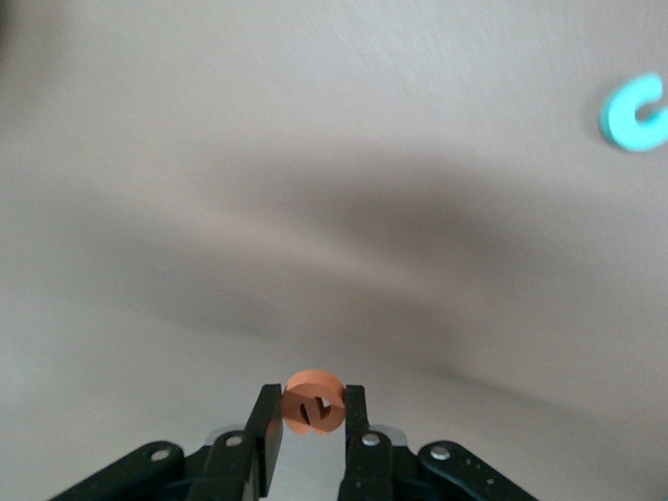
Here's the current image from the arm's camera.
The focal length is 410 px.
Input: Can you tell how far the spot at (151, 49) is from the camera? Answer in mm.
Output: Approximately 176 mm.
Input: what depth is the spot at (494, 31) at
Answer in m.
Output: It's 0.153 m away.
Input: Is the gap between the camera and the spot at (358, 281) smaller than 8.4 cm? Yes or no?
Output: no
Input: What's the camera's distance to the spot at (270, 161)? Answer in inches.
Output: About 7.2 in.
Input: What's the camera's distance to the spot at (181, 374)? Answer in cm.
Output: Its depth is about 23.1 cm.
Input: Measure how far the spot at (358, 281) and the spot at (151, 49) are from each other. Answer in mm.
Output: My estimate is 139 mm.
